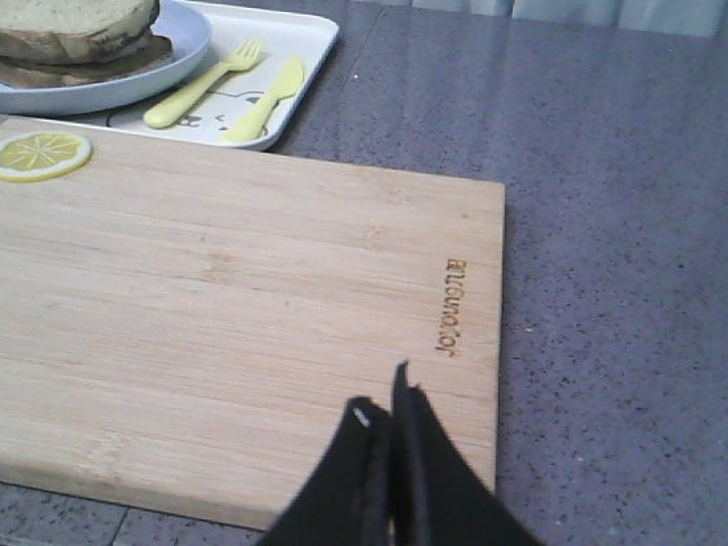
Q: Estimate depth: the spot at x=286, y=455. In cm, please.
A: 24.9 centimetres
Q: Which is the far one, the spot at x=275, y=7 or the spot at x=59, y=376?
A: The spot at x=275, y=7
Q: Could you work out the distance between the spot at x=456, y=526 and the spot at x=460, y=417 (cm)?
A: 19.5 centimetres
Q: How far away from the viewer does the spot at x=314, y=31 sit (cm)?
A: 62.2 centimetres
